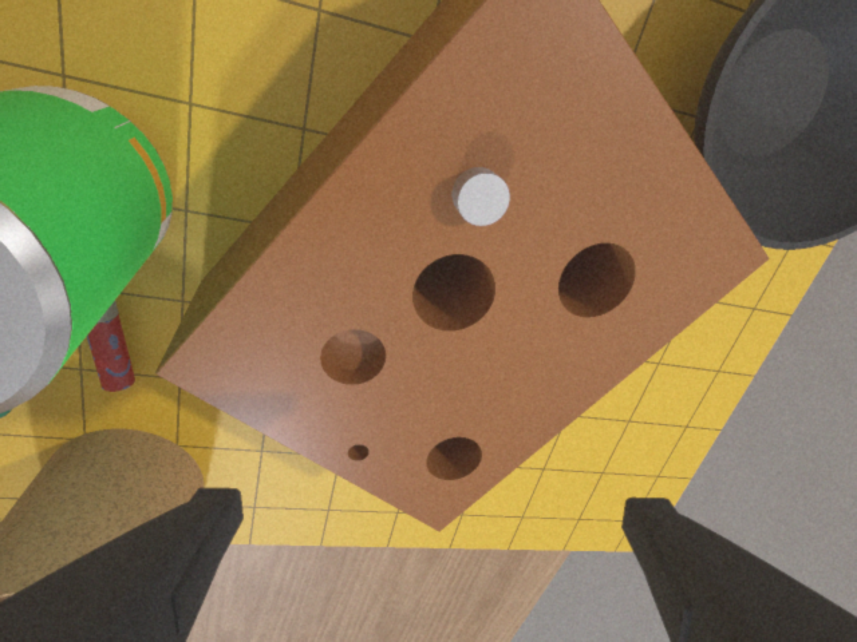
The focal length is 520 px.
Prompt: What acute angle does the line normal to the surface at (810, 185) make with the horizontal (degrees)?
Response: 43

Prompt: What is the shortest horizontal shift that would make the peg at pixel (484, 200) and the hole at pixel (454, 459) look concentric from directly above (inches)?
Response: 4.4

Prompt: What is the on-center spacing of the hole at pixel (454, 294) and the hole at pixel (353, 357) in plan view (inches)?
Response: 1.7

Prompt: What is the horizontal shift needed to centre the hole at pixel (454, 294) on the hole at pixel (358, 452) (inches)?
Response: 3.0

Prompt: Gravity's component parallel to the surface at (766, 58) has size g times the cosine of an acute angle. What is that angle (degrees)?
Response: 90

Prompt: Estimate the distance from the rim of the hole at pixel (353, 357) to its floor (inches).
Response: 0.4

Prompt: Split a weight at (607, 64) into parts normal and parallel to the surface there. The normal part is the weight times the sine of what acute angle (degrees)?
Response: 90

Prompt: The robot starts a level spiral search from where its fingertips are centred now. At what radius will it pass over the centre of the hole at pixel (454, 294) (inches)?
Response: 0.9

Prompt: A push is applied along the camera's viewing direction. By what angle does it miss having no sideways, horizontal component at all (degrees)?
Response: 30

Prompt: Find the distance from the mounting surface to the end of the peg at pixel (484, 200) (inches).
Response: 0.3

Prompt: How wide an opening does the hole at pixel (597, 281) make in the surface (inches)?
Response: 1.1

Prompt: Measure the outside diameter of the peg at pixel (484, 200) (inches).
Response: 0.6

